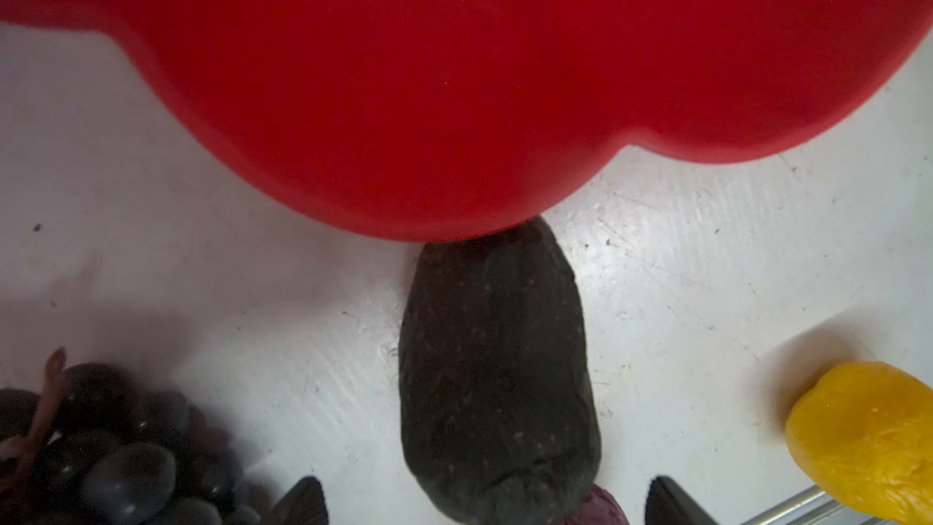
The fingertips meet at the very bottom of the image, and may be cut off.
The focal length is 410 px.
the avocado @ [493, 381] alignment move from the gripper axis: right by 0.1 inches and up by 0.9 inches
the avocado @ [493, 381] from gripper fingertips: 1.1 inches
